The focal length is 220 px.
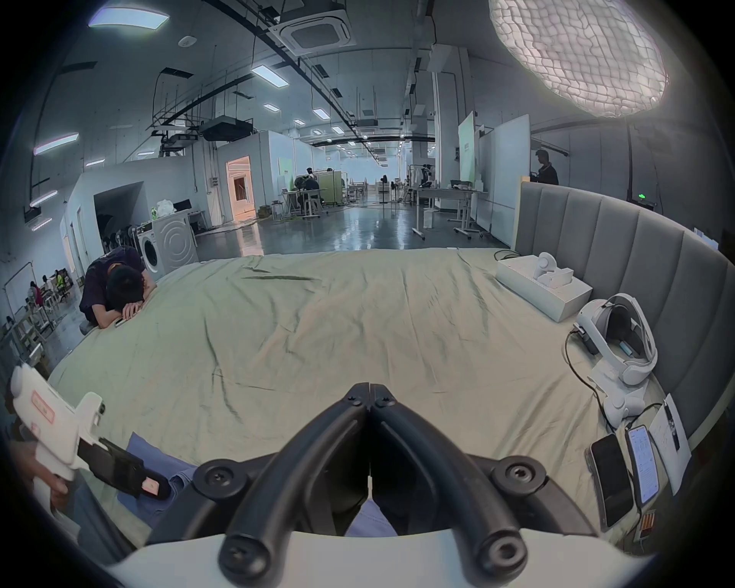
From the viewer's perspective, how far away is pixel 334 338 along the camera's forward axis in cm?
44.9

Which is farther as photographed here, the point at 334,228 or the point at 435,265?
the point at 334,228

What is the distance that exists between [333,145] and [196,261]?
5882 millimetres

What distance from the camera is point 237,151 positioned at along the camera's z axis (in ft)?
18.20

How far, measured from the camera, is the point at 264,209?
6.28 m

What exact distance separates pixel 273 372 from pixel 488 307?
1.735 ft

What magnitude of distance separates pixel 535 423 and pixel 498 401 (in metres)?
0.07

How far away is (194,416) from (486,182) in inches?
168.52

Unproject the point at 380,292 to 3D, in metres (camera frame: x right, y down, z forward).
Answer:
(0.038, -0.005, 0.617)

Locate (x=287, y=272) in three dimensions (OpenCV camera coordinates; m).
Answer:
(-0.304, -0.084, 0.793)

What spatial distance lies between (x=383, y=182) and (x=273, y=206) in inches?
135.07

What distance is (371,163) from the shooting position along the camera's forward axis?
6119 mm

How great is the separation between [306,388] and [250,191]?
8.13m

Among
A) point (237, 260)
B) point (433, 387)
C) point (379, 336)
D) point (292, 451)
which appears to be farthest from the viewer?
point (237, 260)

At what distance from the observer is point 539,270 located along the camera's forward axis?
511mm

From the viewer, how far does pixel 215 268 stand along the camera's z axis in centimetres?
93.4

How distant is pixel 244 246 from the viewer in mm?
3557

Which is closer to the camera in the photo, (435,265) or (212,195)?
(435,265)

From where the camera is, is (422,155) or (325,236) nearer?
(325,236)

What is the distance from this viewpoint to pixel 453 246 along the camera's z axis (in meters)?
2.76

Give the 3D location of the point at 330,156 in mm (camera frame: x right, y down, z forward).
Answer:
(-1217, -4511, 6192)

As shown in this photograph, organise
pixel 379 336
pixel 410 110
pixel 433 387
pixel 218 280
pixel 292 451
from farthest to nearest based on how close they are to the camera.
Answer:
pixel 410 110
pixel 218 280
pixel 379 336
pixel 433 387
pixel 292 451

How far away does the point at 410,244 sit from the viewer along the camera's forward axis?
2.88 metres
